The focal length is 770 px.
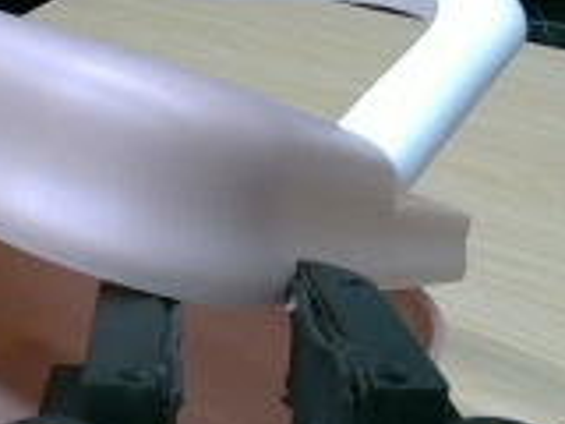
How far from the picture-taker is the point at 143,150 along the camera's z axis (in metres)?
0.089

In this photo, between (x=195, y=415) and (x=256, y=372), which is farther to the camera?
(x=195, y=415)

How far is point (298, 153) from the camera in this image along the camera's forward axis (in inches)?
3.86

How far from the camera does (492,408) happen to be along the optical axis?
13.79 inches

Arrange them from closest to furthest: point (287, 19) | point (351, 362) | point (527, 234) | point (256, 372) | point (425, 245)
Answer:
point (351, 362) → point (425, 245) → point (256, 372) → point (527, 234) → point (287, 19)

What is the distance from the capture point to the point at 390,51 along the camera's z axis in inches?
24.33

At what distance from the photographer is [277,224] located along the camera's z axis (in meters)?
0.099

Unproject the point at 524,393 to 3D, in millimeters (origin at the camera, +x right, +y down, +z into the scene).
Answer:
(106, 82, 357)

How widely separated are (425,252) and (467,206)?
300mm

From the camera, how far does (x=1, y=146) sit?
0.093 metres

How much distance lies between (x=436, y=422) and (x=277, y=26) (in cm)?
60.5

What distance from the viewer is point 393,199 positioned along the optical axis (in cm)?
14.1

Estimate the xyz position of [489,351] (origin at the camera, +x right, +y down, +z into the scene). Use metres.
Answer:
(0.096, 0.067, 0.377)

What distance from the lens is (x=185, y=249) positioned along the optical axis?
92 millimetres

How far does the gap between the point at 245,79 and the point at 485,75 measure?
1.364ft

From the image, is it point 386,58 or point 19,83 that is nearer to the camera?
point 19,83

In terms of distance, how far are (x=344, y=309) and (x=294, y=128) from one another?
0.078ft
